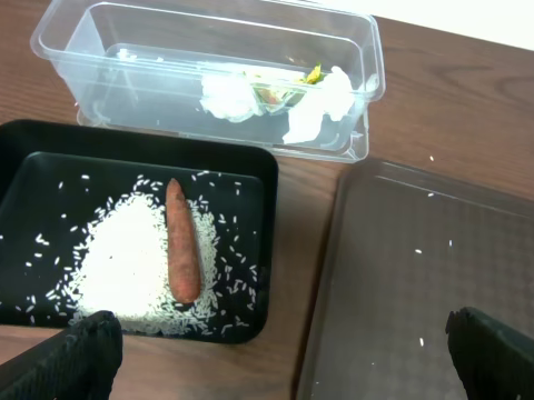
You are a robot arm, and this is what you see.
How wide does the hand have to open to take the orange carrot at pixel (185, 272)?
2.3cm.
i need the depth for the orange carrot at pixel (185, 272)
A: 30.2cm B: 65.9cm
A
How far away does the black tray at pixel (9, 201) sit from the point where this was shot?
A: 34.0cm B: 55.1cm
A
